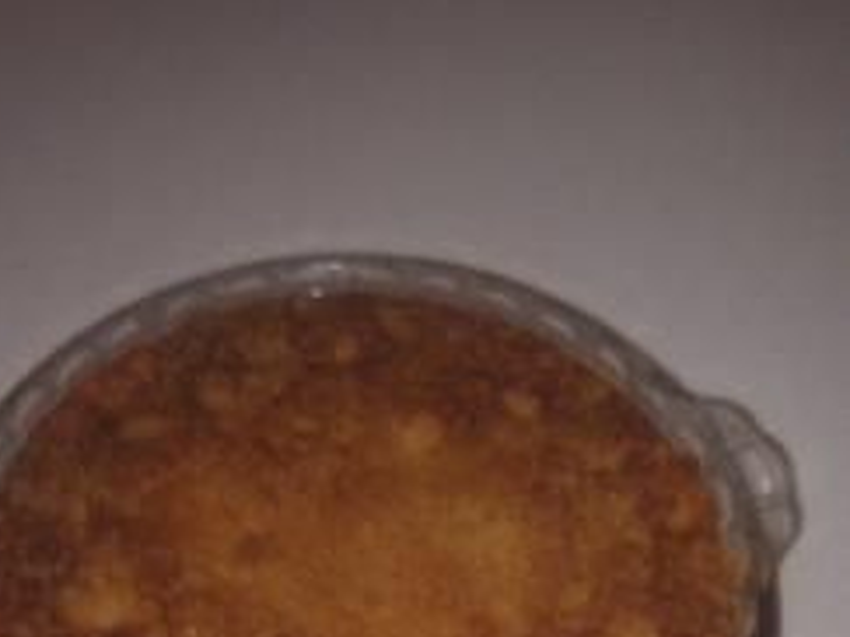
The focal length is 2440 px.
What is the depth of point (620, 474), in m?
0.73
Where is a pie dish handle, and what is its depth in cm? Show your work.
Location: (760, 477)
Endpoints: (725, 400), (788, 547)
Size in pixels = √((788 − 725)² + (547 − 400)²) = 160 px
Real size ≈ 4.8 cm
Distance from the camera = focal length × real size / size in pixels = 2440 × 4.8 / 160 = 73.2 cm
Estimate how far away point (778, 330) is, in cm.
79.6
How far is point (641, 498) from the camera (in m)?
0.73
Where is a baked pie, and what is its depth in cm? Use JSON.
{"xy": [348, 635], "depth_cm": 70.5}
